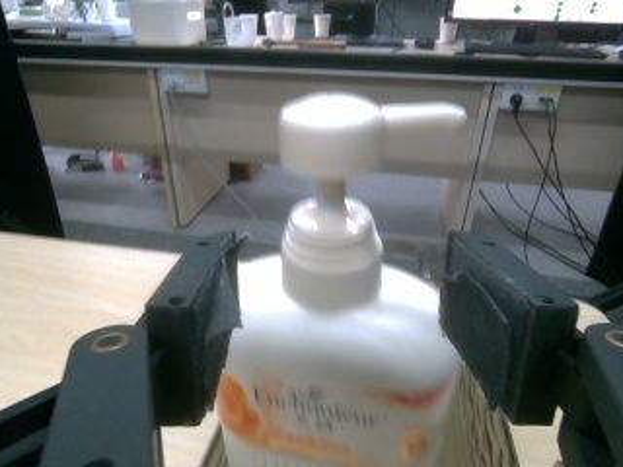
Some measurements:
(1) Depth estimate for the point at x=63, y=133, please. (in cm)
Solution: approx. 173.7 cm
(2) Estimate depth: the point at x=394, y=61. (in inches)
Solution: approx. 38.6 in
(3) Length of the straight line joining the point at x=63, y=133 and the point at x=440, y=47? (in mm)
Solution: approx. 1547 mm
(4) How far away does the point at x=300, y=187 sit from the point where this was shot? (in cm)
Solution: approx. 222.3 cm
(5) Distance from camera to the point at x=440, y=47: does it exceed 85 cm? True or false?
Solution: true
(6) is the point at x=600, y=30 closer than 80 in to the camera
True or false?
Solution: true
